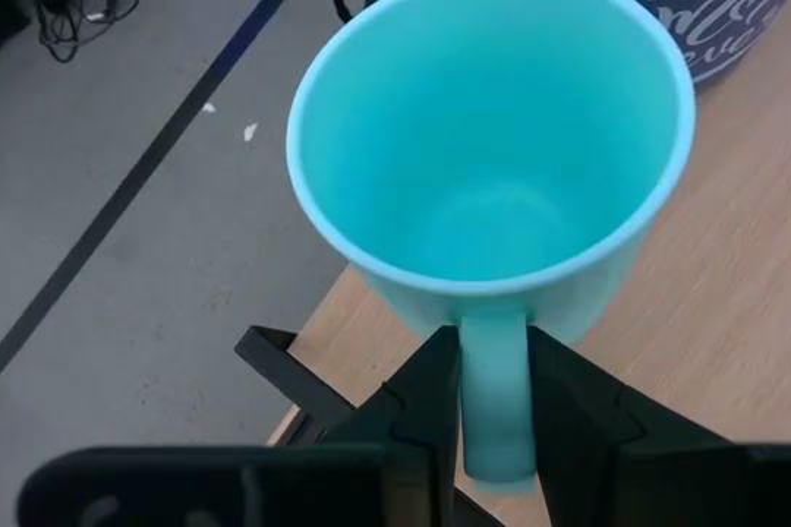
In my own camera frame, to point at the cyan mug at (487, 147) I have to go up.
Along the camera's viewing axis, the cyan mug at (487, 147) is fifteen centimetres out.
